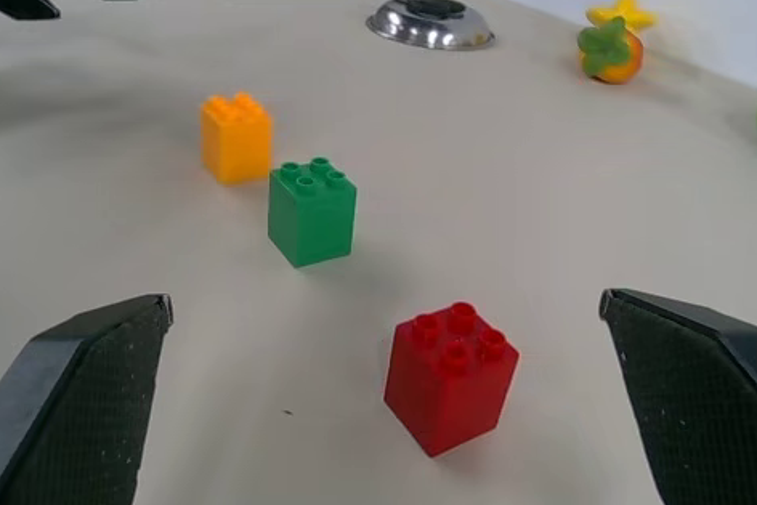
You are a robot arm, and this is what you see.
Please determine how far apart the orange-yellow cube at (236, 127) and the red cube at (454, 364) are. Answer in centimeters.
About 20.5 cm apart.

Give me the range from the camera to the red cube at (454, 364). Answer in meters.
Maybe 0.207 m.

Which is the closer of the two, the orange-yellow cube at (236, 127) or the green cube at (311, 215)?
The green cube is nearer.

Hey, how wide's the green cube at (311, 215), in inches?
Best guess: 1.7 in.

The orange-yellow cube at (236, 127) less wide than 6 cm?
yes

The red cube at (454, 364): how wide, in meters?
I'd estimate 0.050 m.

